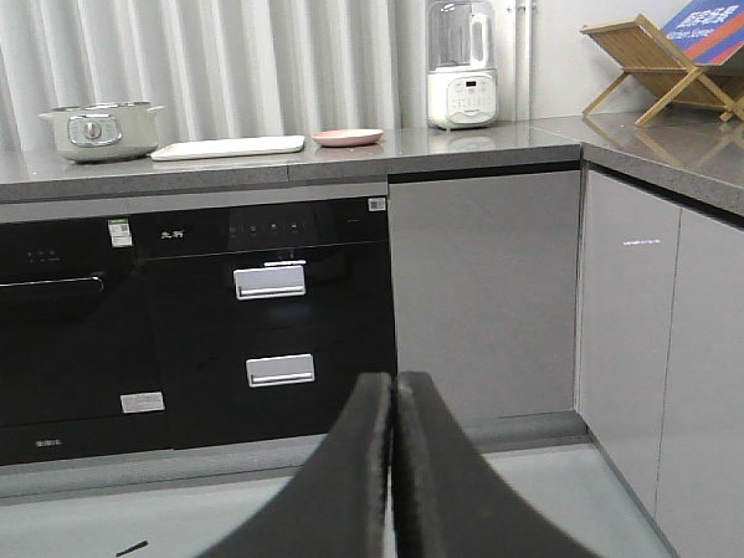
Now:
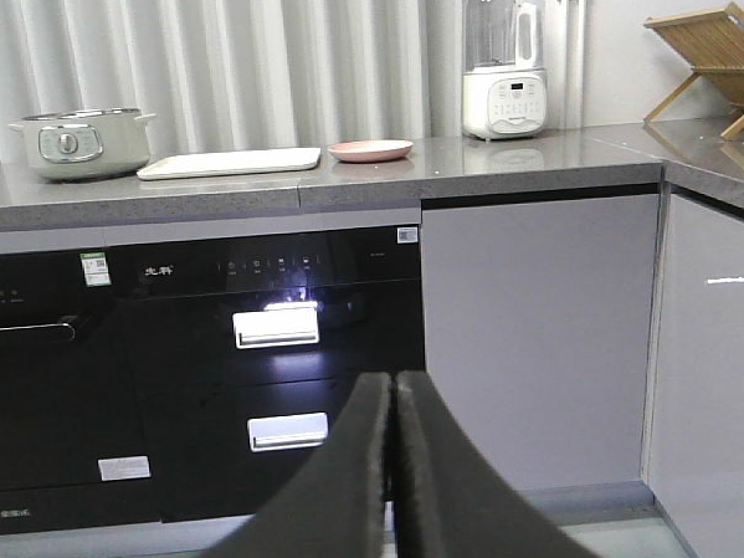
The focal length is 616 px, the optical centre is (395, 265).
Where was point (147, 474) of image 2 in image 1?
[161, 407]
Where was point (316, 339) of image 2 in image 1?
[303, 292]
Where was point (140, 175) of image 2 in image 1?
[154, 157]
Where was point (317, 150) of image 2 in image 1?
[301, 138]
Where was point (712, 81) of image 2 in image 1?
[638, 79]
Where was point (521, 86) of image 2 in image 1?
[474, 83]
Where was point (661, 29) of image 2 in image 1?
[594, 35]
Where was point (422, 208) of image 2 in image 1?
[389, 182]
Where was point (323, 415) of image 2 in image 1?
[309, 356]
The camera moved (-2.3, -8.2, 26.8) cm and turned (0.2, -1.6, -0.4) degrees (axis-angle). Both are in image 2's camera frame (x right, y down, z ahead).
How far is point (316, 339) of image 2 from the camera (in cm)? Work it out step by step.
In image 1: (303, 292)
Lens distortion: small
Corrected for the turn = (303, 292) rotated by (-0.2, 1.6, 0.4) degrees = (320, 293)
Parallax in y = 293 - 339 = -46 px
Pixels from centre = 293 - 265 = 28 px
Depth = (focal length * move down - pixels from centre * move ahead) / parallax = (616 * (-8.2) - 28 * 26.8) / (-46) = (-5051.2 - 750.4) / (-46) = -5801.6 / (-46) = 126.1 cm
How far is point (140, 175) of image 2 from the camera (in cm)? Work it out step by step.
In image 1: (154, 157)
Lens distortion: small
Corrected for the turn = (154, 157) rotated by (-0.2, 1.6, 0.4) degrees = (175, 159)
Parallax in x = 175 - 140 = 35 px
Pixels from centre = 175 - 395 = -220 px
Depth = (focal length * move right - pixels from centre * move ahead) / parallax = (616 * (-2.3) - (-220) * 26.8) / 35 = (-1416.8 - (-5896)) / 35 = 4479.2 / 35 = 128.0 cm
